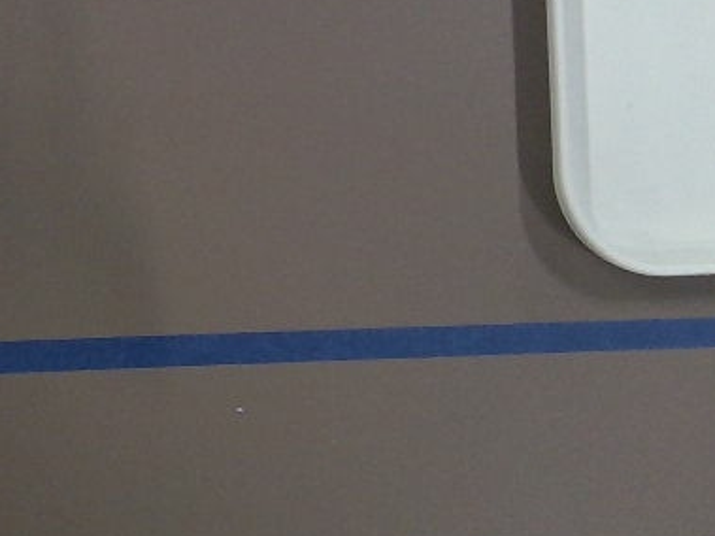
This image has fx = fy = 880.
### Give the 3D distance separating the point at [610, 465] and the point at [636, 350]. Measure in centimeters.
~3.9 cm

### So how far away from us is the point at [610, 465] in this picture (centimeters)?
~29.3 cm

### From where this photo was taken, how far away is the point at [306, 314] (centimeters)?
~27.8 cm

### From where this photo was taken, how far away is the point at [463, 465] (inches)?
~11.2 in

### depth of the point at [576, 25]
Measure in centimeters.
~29.2 cm

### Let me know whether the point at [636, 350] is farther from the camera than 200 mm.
yep

